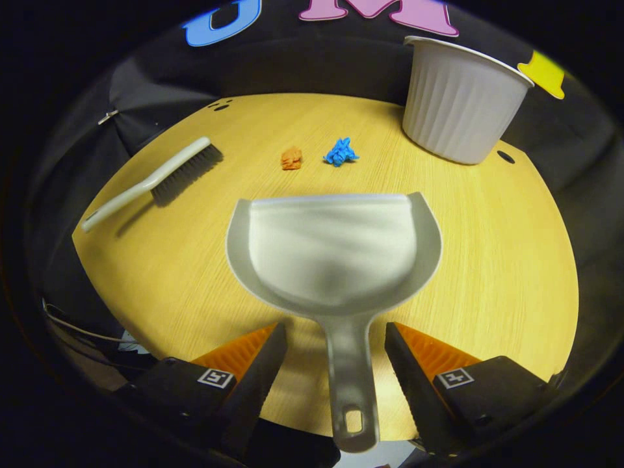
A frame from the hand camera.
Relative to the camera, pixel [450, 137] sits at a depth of 25.1 cm.
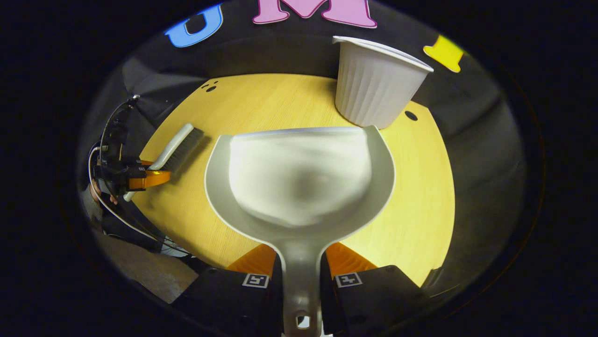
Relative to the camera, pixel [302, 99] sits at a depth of 42.8 cm.
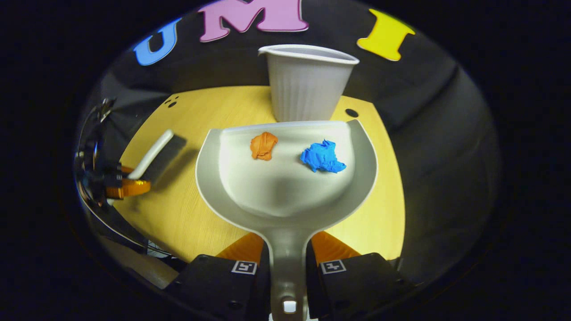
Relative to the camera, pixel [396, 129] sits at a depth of 52.5 cm.
